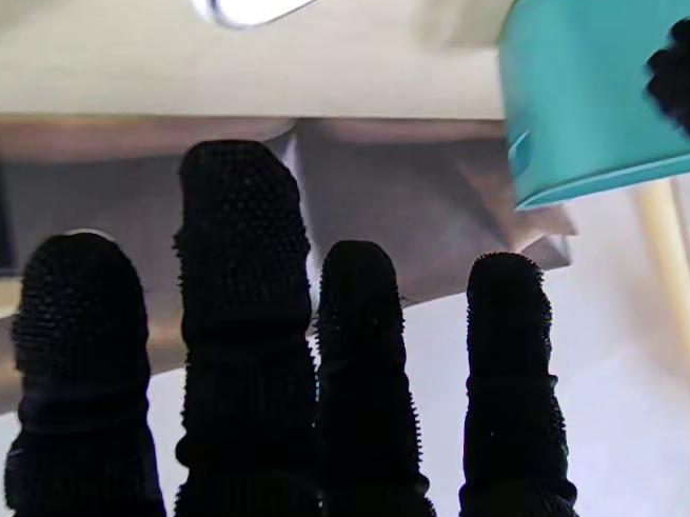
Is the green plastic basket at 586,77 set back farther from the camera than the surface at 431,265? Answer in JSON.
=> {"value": false}
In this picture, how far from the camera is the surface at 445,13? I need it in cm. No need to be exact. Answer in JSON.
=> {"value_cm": 42}
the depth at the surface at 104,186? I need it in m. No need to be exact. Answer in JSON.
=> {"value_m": 0.47}
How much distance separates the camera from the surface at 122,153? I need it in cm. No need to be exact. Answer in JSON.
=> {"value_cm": 48}
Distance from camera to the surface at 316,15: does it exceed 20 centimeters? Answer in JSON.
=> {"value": true}
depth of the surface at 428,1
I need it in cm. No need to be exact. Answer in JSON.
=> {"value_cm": 39}
